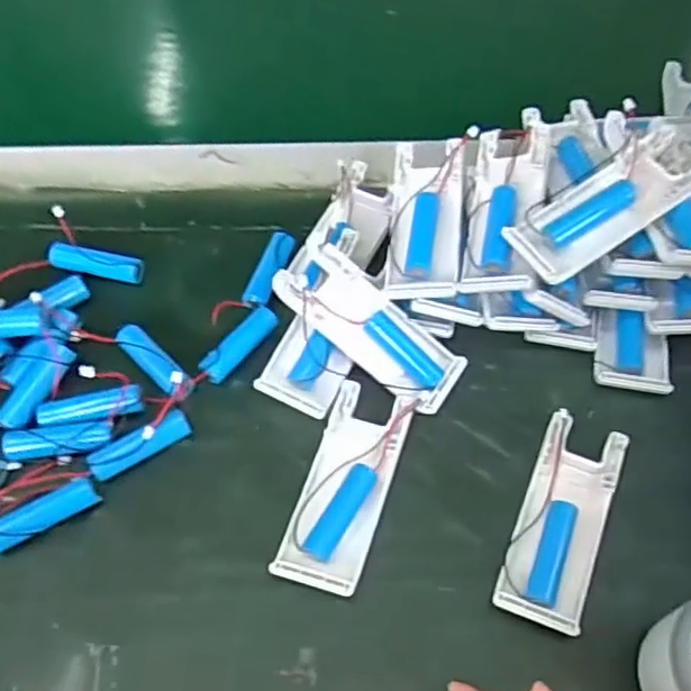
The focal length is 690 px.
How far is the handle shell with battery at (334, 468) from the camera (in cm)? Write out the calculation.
Opposite edges: (357, 382), (291, 581)
Actual size ≈ 10.2 cm
Size in pixels = √((357 − 291)² + (581 − 382)²) = 210 px
Depth = focal length × actual size ÷ size in pixels = 690 × 10.2 ÷ 210 = 33.5 cm
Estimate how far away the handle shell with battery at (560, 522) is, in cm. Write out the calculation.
Opposite edges: (612, 432), (547, 628)
Actual size ≈ 9.9 cm
Size in pixels = √((612 − 547)² + (628 − 432)²) = 206 px
Depth = focal length × actual size ÷ size in pixels = 690 × 9.9 ÷ 206 = 33.2 cm
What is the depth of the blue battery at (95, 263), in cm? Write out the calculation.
Opposite edges: (47, 253), (143, 273)
Actual size ≈ 5.5 cm
Size in pixels = √((143 − 47)² + (273 − 253)²) = 98 px
Depth = focal length × actual size ÷ size in pixels = 690 × 5.5 ÷ 98 = 38.7 cm
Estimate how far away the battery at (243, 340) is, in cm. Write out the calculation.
Opposite edges: (272, 311), (206, 377)
Actual size ≈ 5.1 cm
Size in pixels = √((272 − 206)² + (377 − 311)²) = 93 px
Depth = focal length × actual size ÷ size in pixels = 690 × 5.1 ÷ 93 = 37.8 cm
